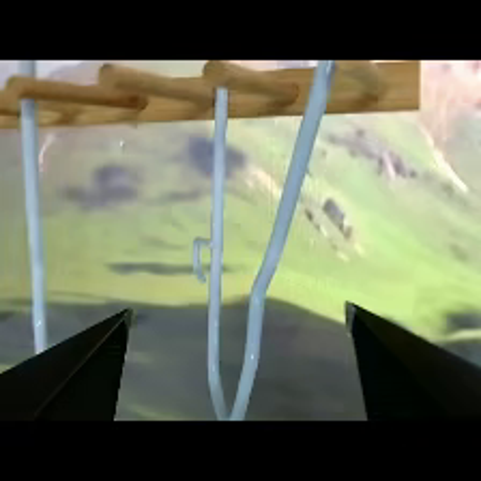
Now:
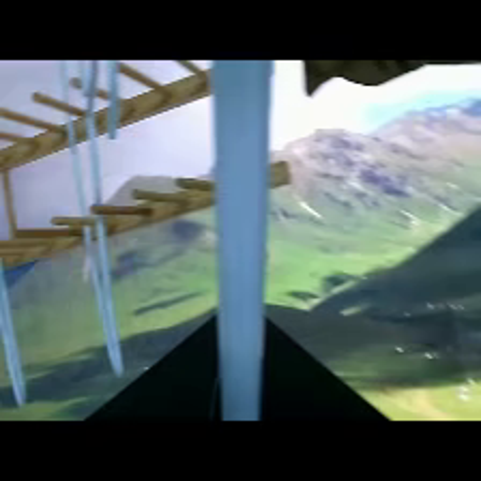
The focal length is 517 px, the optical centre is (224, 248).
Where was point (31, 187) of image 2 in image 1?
out of view
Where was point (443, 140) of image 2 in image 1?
out of view
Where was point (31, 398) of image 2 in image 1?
out of view
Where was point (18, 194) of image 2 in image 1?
out of view
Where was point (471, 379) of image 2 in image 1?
out of view
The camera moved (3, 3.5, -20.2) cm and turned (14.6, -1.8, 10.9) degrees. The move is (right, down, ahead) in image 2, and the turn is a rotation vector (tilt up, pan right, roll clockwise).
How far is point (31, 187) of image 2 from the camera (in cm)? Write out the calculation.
In image 1: out of view, so can't triangulate
Depth ≈ 54.9 cm
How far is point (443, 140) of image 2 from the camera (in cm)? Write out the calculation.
In image 1: out of view, so can't triangulate
Depth ≈ 37.9 cm
